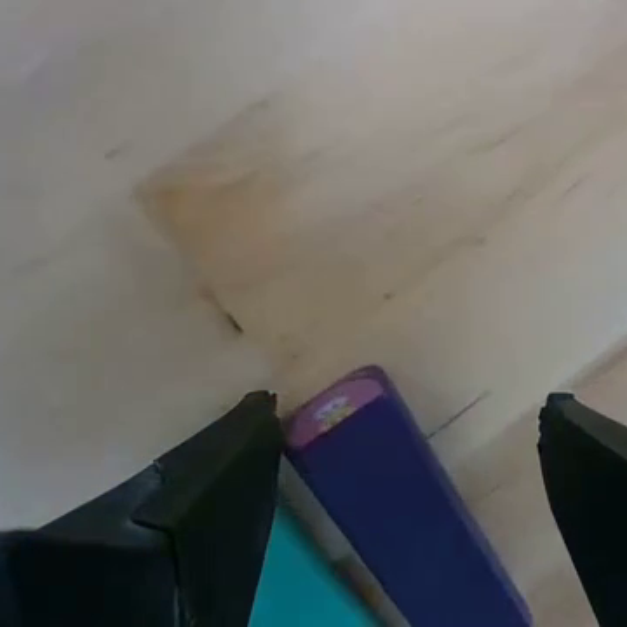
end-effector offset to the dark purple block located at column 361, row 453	left 0.010 m, down 0.008 m and back 0.000 m
